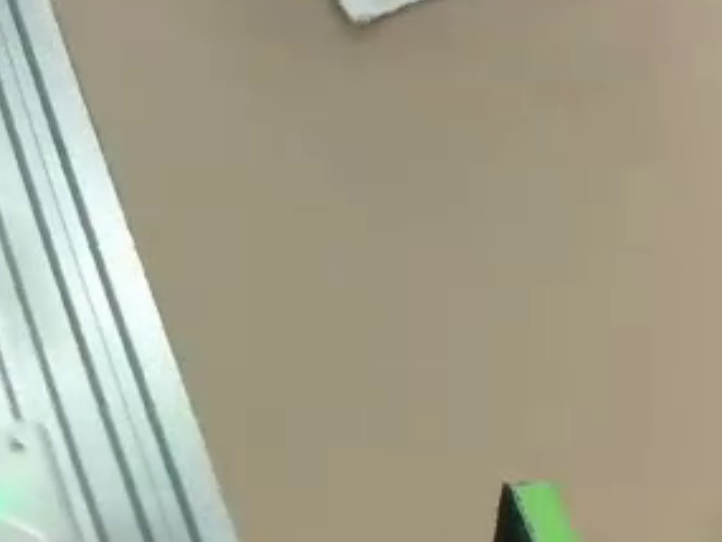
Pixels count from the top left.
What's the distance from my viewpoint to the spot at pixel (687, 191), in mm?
453 mm
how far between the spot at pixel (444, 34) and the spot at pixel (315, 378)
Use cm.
18.7 cm
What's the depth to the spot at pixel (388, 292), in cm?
45.1 cm
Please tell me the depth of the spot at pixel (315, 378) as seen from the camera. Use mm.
447 mm
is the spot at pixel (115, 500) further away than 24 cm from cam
yes
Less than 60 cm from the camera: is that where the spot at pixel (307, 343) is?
yes
